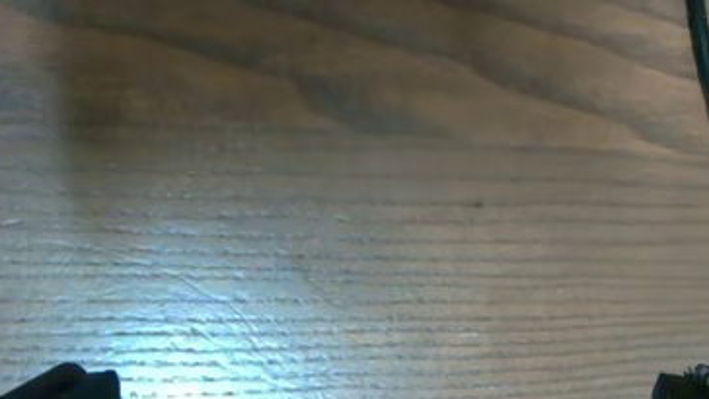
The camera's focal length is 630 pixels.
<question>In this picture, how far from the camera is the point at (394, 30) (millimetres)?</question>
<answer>about 154 millimetres</answer>
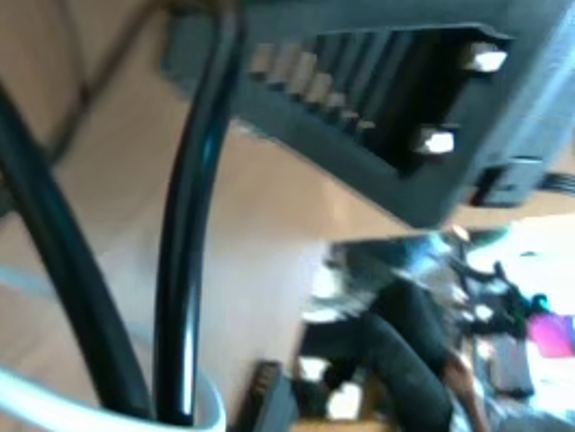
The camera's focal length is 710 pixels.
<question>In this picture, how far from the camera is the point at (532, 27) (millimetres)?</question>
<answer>about 145 millimetres</answer>
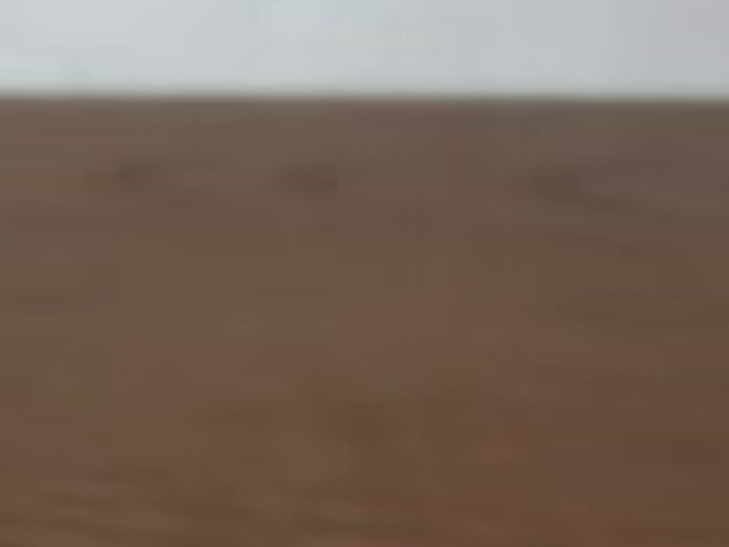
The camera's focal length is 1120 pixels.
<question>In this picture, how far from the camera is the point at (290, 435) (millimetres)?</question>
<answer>about 370 millimetres</answer>
